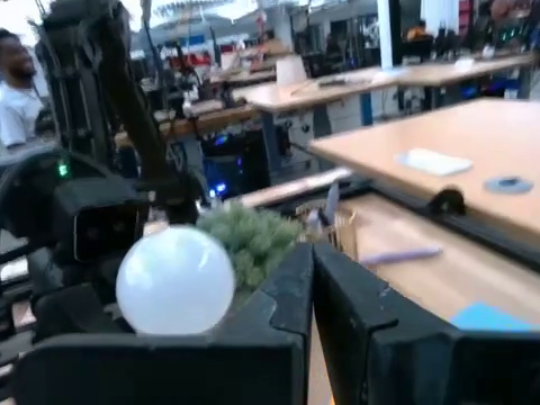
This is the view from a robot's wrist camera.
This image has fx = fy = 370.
Prompt: Give me the range from the camera to the point at <525, 152>. (Unit: millimetres) Answer in JSON.
Response: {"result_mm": 755}

Prompt: checking depth order, the point at <386, 38> or the point at <28, 331> nearer the camera? Answer in JSON.
Response: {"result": "point at <28, 331>"}

Prompt: The point at <131, 243> and the point at <297, 194>: which of them is farther from the lens? Answer in JSON.
Response: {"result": "point at <297, 194>"}

Prompt: What's the camera depth reading for the point at <174, 214>, in millimetres? Answer in JSON.
Response: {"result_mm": 613}

Prompt: Is the point at <419, 278> less than 1000 mm out from the lens? Answer in JSON.
Response: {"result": true}

Prompt: If I drew a straight line from the point at <131, 243> to the point at <297, 194>, how long would it be, in millimetres? Answer in JSON.
Response: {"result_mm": 504}

